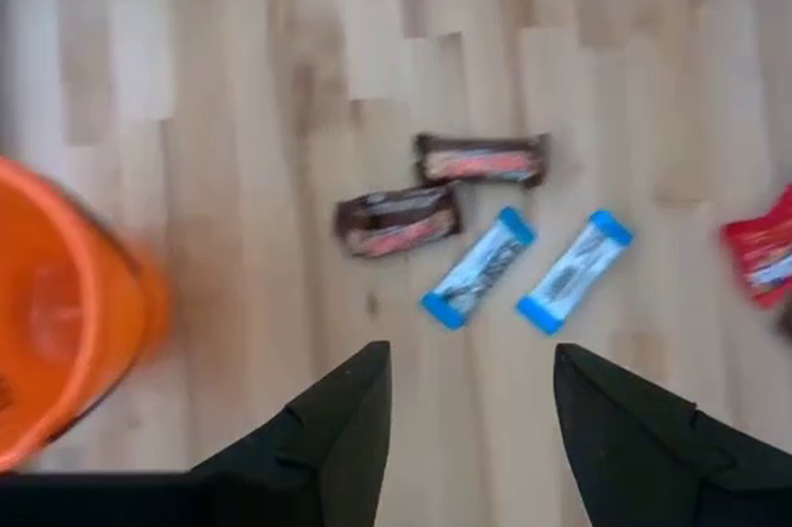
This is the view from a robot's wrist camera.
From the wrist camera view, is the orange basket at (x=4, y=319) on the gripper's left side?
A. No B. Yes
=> B. Yes
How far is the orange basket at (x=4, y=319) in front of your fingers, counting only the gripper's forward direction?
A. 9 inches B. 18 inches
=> A. 9 inches
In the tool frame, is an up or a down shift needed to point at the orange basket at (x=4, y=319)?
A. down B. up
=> A. down
